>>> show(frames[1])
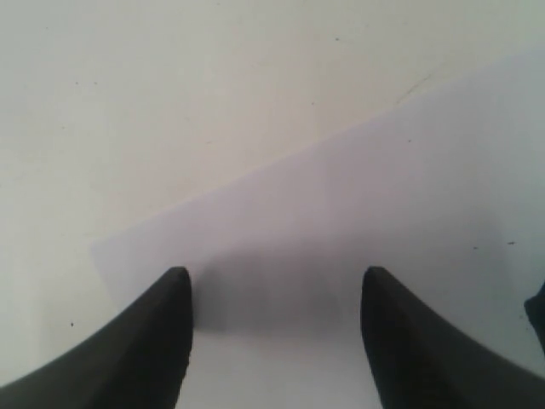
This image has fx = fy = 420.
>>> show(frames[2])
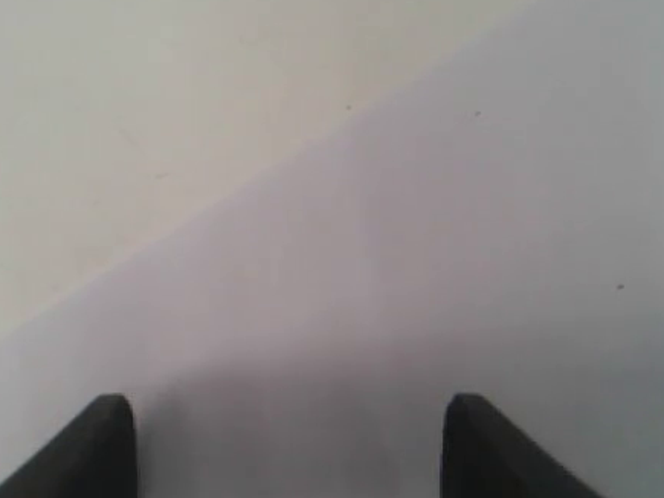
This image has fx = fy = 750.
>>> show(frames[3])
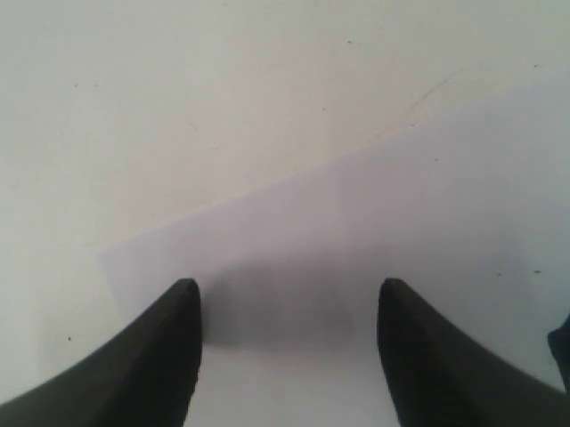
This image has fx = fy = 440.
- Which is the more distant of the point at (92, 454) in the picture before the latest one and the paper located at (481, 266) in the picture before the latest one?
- the paper located at (481, 266) in the picture before the latest one
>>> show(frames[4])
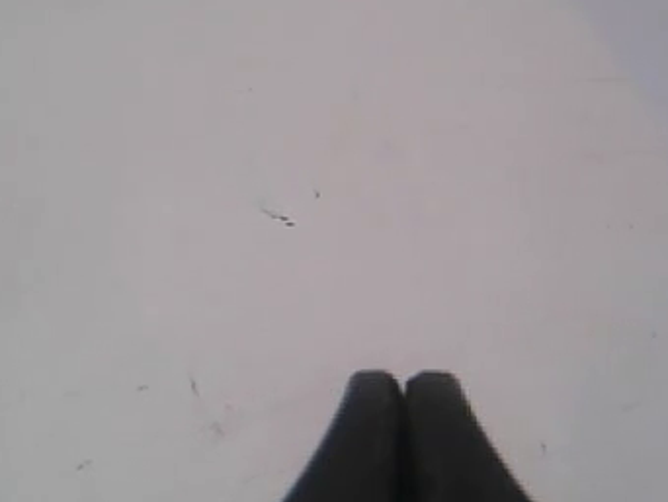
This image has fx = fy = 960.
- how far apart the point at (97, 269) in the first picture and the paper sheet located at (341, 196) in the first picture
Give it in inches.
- about 3.1 inches
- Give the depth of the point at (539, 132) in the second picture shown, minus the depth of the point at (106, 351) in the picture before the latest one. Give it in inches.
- 2.5 inches
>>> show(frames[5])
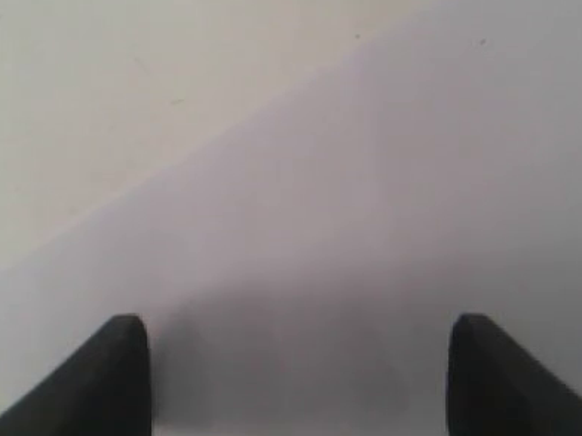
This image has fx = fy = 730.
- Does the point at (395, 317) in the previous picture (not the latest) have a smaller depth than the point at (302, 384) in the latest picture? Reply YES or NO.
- NO
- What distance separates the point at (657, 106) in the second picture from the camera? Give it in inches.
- about 5.9 inches
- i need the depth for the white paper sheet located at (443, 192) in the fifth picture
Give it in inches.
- about 5.4 inches
